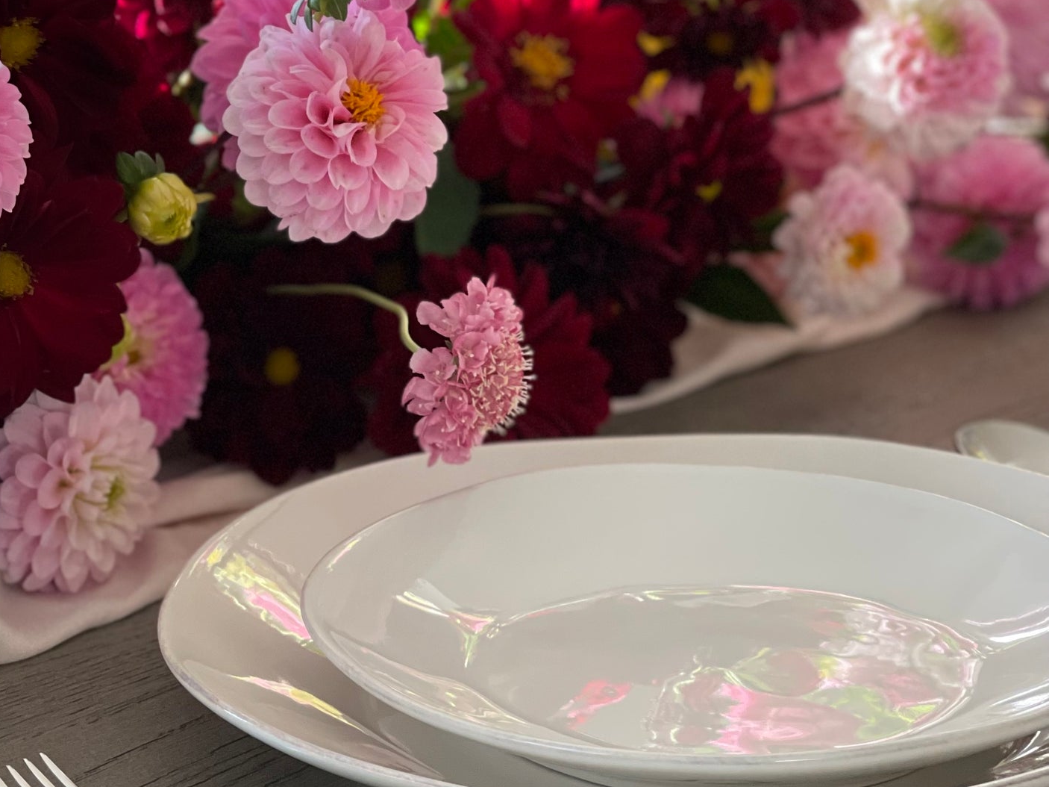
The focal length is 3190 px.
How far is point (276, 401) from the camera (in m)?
1.01
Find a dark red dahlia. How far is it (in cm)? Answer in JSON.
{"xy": [4, 299], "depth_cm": 86.6}
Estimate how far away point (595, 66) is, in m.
1.04
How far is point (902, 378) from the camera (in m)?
1.14
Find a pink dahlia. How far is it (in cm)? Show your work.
Pixel: (337, 127)
Edges: (327, 16), (343, 237)
Size in pixels = √((343 − 327)² + (237 − 16)²) = 222 px
Real size ≈ 5.8 cm
Distance = focal length × real size / size in pixels = 3190 × 5.8 / 222 = 83.3 cm
